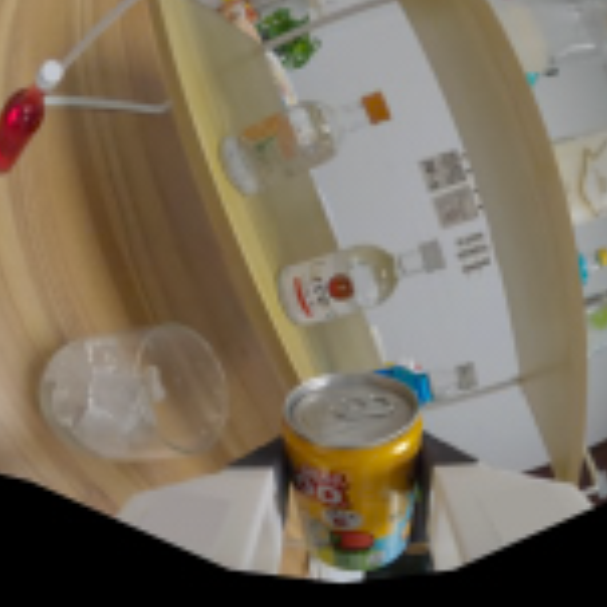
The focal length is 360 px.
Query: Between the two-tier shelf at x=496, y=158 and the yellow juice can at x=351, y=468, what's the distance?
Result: around 21.3 cm
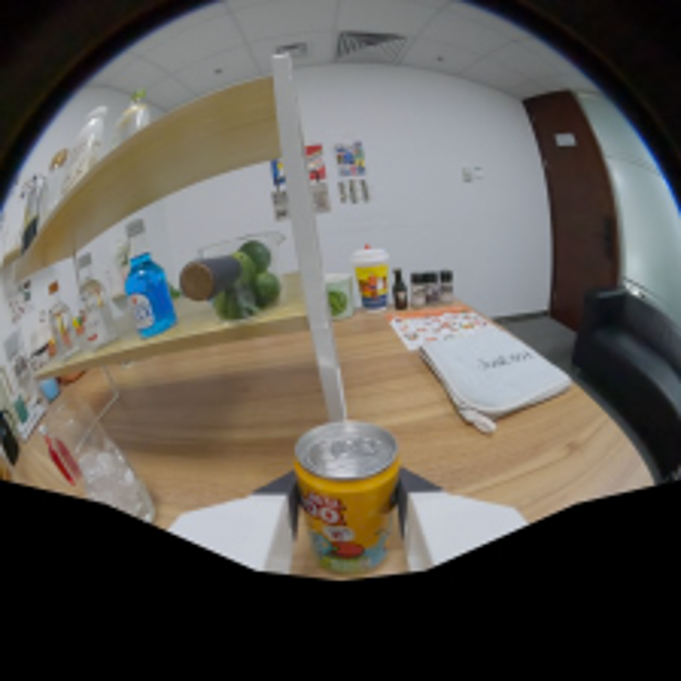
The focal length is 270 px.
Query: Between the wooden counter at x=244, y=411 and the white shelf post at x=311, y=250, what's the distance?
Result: around 26.9 cm
